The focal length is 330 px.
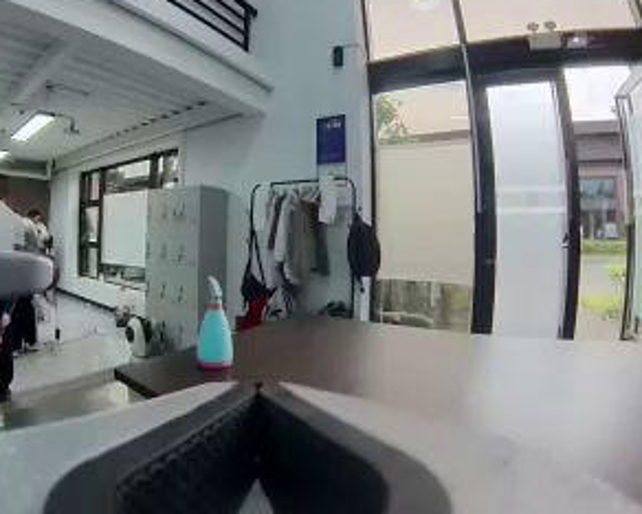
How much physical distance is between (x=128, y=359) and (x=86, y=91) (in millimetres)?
2769

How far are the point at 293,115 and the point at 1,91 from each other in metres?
3.04

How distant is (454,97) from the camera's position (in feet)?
8.71

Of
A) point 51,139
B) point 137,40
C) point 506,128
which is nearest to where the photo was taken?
point 137,40

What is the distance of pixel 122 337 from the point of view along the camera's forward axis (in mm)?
3465

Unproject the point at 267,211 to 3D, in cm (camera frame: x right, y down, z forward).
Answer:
(-44.5, -37.4, 273.6)

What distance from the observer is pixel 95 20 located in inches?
56.02

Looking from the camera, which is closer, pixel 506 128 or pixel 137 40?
pixel 137 40

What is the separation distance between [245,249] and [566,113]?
308.8 centimetres

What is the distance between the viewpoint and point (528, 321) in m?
2.56

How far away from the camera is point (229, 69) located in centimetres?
254.4

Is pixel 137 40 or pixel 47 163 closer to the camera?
pixel 137 40

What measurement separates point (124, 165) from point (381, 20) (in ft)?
13.45

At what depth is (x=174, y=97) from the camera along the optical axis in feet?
10.11

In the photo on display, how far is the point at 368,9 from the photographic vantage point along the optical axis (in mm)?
2844

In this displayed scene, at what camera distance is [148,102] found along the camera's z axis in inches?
122.35

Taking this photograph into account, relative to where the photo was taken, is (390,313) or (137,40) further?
(390,313)

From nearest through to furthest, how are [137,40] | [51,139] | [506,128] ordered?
[137,40]
[506,128]
[51,139]

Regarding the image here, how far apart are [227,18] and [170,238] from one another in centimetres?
235.3

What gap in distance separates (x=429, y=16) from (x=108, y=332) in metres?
4.88

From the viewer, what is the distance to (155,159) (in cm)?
412.5

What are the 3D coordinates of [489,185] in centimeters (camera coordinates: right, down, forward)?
(137.1, -55.0, 258.6)

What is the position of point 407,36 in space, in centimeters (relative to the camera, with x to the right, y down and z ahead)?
(87.7, -202.2, 273.1)
